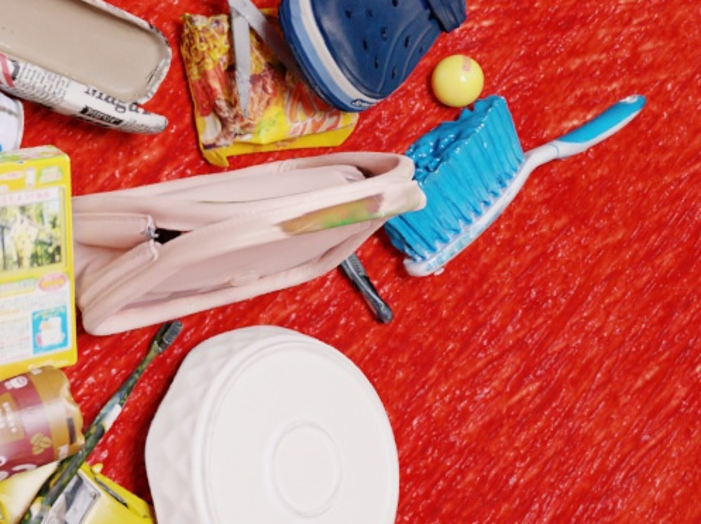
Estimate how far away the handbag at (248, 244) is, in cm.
78.9
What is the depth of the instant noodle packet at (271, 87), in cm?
91.8
